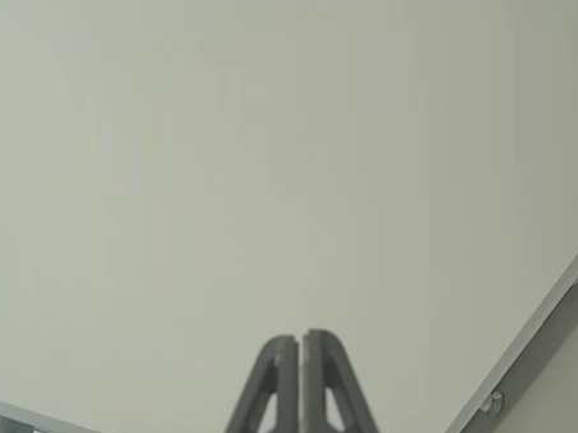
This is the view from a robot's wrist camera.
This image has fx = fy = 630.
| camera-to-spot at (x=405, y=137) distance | 68 cm |
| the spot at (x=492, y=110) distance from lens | 67 cm |
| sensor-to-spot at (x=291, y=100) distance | 66 cm |
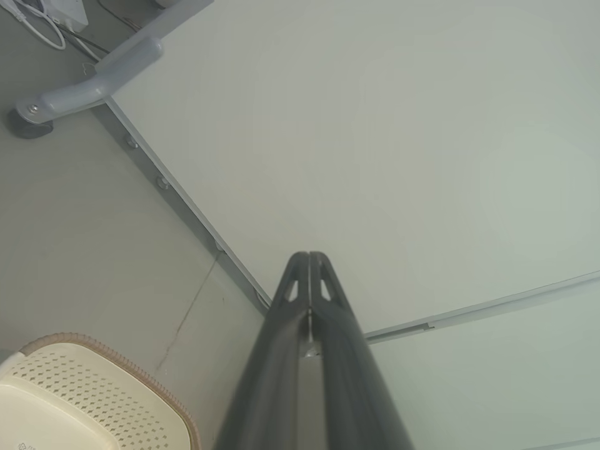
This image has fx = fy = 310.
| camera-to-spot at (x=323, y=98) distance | 56 cm |
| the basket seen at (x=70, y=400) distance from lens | 41 cm |
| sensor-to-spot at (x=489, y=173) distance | 61 cm |
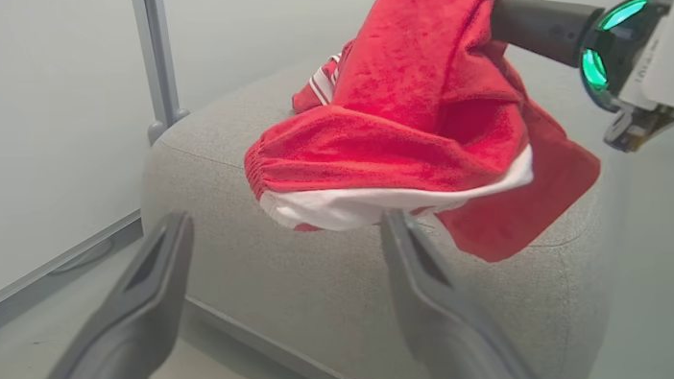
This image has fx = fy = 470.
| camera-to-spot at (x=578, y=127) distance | 54 cm |
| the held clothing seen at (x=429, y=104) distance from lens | 18 cm |
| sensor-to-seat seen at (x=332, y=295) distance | 47 cm |
